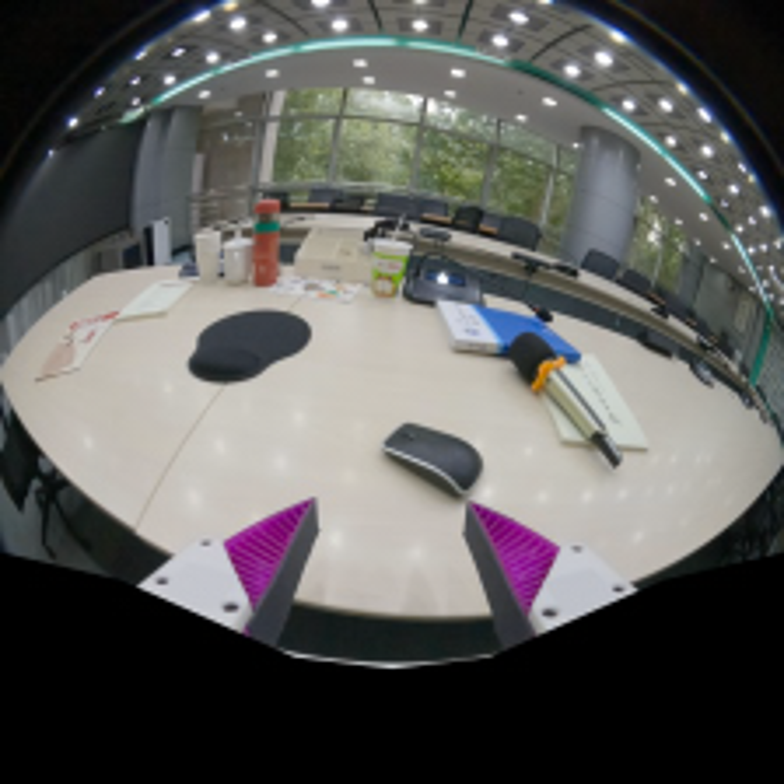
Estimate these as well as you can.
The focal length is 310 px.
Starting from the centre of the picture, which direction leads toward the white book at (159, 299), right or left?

Left.

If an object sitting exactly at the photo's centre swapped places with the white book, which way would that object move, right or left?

Left.

